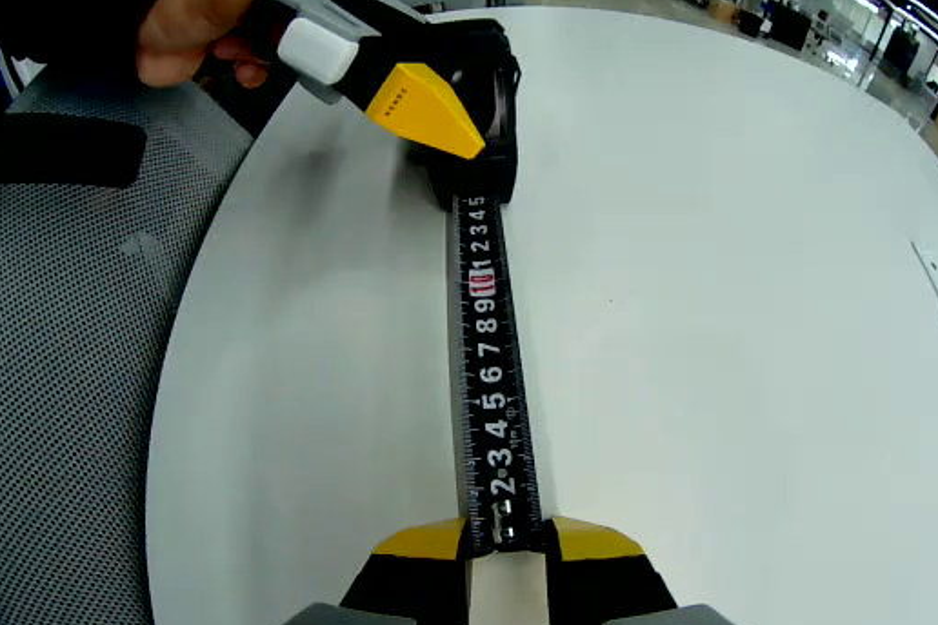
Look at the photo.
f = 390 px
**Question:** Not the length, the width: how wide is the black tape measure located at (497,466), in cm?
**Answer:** 2.2 cm

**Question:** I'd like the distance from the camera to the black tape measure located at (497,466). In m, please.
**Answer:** 0.122 m

